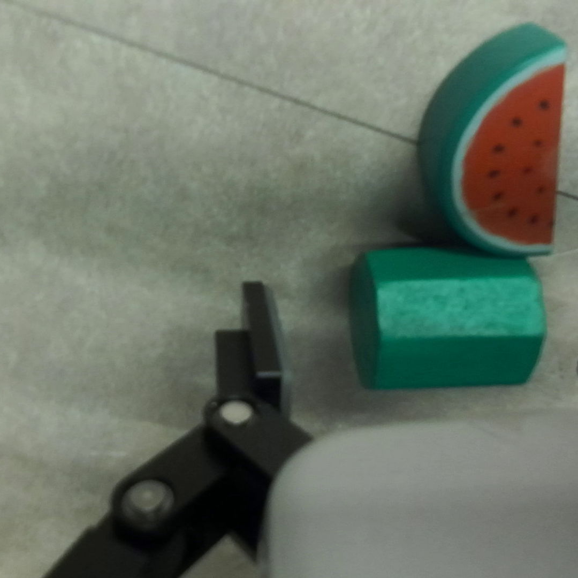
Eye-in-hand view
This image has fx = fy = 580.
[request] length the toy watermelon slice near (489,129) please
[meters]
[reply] 0.05 meters
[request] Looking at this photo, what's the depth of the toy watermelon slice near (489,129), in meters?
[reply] 0.12 meters
